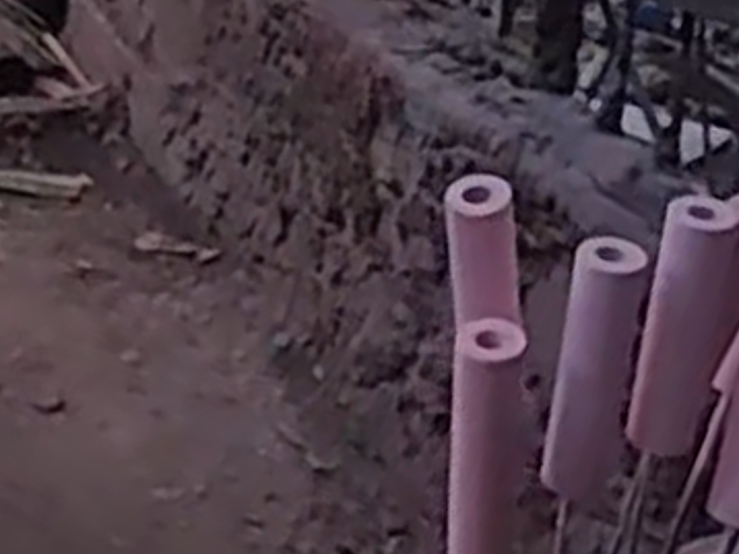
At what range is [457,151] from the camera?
1.874 m

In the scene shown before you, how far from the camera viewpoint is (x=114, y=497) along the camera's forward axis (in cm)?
190.6

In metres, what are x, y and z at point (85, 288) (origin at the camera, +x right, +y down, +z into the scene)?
(-0.437, 0.016, 2.413)

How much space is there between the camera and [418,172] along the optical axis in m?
2.001

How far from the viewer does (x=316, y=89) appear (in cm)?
226.1

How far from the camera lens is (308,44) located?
88.96 inches

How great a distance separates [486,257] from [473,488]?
6.7cm

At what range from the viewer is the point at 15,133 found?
9.262ft

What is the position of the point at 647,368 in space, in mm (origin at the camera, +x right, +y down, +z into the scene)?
(82, 27, 457)

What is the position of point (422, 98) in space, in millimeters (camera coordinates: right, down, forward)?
(69, -235, 2017)

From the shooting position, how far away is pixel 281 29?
2358 mm

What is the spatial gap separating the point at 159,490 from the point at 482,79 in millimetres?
656

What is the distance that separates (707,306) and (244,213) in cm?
203.9

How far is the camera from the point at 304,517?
1.915 meters

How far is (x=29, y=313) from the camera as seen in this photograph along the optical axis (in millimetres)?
2335

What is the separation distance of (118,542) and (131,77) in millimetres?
1325
